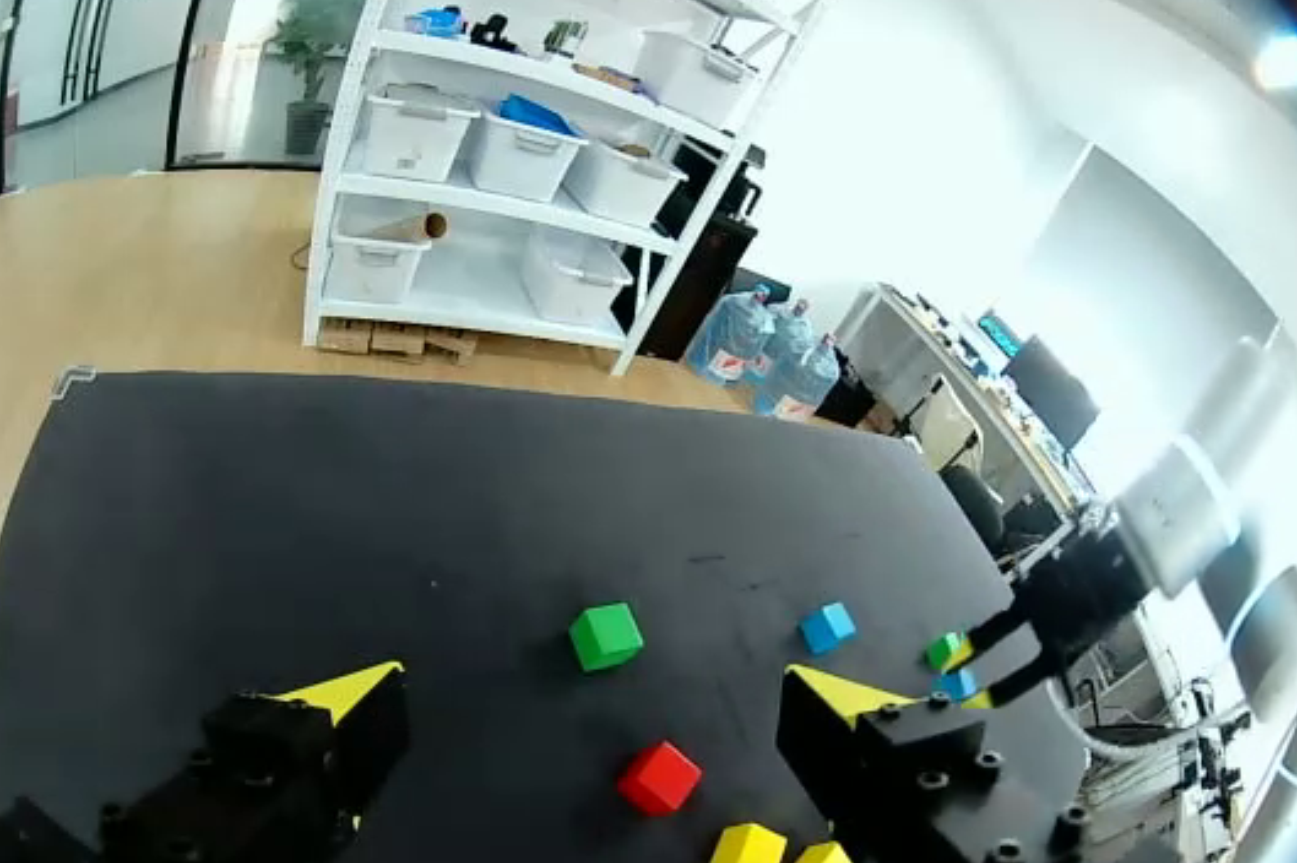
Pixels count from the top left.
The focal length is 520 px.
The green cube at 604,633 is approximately 4 cm in width.
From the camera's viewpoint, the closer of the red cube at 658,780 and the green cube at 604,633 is the red cube.
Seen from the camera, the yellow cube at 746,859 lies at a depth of 22 cm.
